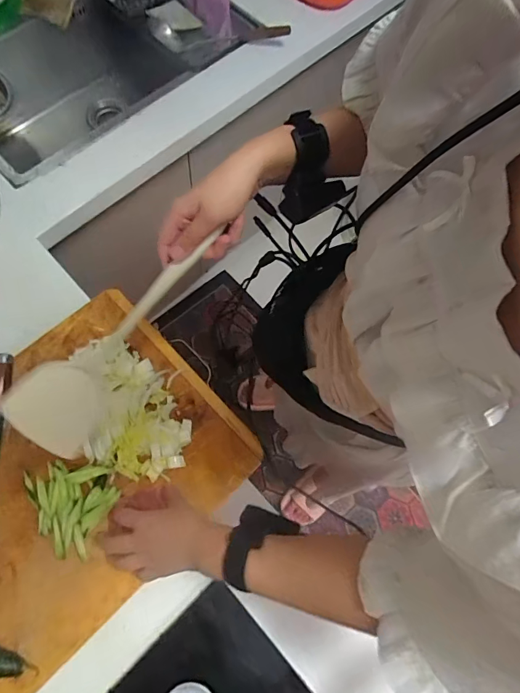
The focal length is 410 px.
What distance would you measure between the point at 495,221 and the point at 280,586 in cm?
35.2

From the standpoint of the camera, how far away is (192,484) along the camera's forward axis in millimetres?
565

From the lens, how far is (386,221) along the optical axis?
11.72 inches

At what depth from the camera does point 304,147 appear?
0.387 m

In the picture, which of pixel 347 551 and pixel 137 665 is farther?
pixel 137 665

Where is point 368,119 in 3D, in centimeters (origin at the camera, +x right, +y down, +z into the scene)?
(10.6, -22.5, 39.5)

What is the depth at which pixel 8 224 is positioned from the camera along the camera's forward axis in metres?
0.674

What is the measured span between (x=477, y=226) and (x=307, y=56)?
88.0 cm

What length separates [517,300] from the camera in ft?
0.745

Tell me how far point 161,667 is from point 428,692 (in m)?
0.373

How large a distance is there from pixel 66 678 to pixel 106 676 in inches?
2.02

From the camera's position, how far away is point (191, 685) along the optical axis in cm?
52.3

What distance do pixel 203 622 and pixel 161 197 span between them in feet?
2.471

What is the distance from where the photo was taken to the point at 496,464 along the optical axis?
0.231 metres

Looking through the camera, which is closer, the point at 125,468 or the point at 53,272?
the point at 125,468

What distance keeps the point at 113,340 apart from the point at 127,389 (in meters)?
0.083

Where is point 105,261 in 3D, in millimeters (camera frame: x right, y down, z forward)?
(-323, -179, 821)

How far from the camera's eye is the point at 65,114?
998 mm

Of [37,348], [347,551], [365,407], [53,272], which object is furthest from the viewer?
[53,272]

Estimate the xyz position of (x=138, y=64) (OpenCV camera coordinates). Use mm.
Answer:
(-327, -755, 1024)

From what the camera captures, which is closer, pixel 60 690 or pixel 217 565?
pixel 217 565

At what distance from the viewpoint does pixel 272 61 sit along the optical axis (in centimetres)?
83.9

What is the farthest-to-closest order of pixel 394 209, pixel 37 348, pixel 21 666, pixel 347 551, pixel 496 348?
pixel 37 348
pixel 21 666
pixel 347 551
pixel 394 209
pixel 496 348
